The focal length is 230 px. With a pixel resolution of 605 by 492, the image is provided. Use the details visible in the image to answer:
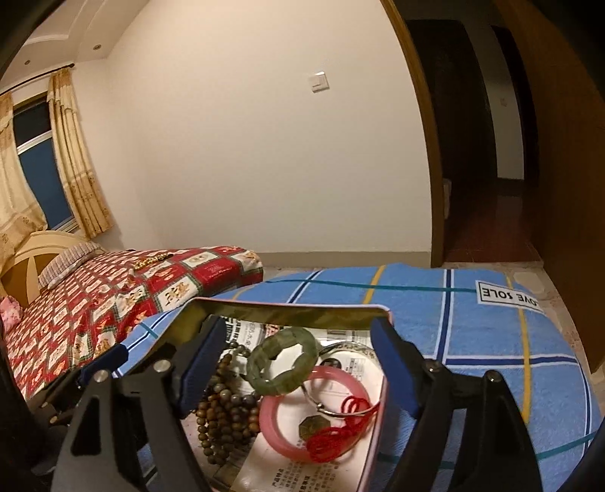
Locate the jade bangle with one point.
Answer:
(284, 360)

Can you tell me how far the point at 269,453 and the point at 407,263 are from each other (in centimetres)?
131.0

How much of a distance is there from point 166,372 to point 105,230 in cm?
228.2

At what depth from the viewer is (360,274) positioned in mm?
257

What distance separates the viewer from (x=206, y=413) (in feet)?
0.460

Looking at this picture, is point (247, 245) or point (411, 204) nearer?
point (411, 204)

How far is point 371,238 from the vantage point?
125.4cm

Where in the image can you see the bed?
(114, 303)

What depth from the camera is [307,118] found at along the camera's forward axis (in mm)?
1015

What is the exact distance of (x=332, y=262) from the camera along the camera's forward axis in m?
1.448

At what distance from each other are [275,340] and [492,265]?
143.4cm

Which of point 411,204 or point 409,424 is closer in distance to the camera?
point 409,424

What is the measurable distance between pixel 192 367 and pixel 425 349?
167 millimetres

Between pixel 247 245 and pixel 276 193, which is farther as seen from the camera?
pixel 247 245

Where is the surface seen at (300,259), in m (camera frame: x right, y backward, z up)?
(0.033, -1.534, -0.003)

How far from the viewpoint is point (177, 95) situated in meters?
1.164

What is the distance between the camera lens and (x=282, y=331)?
7.71 inches

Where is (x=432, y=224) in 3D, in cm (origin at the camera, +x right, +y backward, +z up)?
(71.6, -105.3, 17.6)

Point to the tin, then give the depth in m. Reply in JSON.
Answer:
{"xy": [299, 314], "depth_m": 0.191}

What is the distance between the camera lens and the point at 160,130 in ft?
4.512

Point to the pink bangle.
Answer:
[272,421]

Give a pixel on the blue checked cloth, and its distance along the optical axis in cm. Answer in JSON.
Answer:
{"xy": [473, 333], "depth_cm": 14.1}
